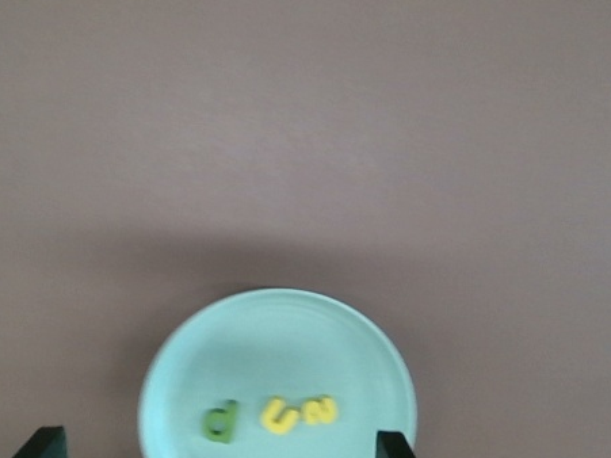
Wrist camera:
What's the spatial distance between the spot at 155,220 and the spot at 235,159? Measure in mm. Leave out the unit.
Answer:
75
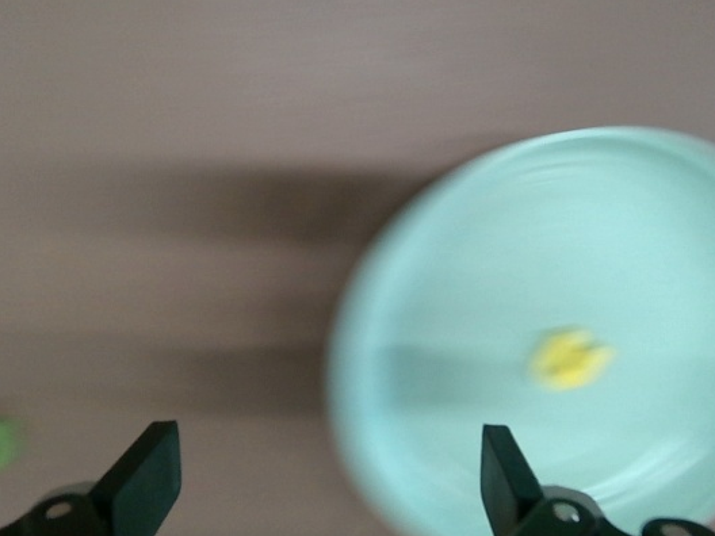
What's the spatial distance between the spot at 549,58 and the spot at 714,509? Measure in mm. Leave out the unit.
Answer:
216
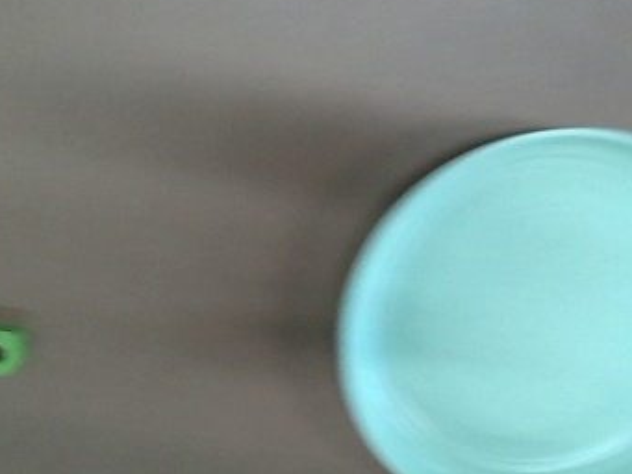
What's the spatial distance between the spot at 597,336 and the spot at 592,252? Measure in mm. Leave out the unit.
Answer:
43
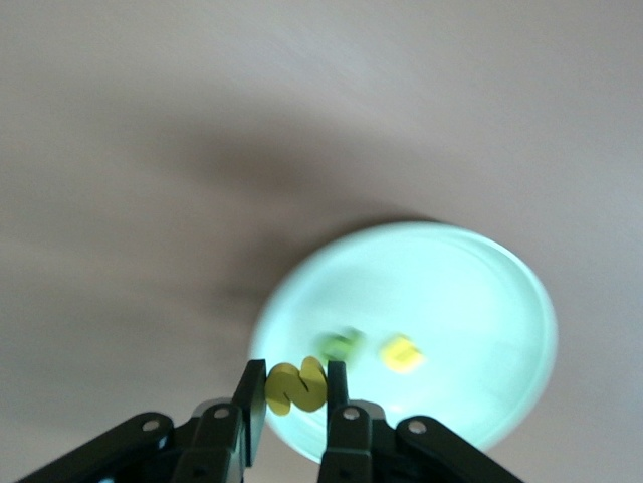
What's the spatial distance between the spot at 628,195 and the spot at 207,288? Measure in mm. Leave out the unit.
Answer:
286
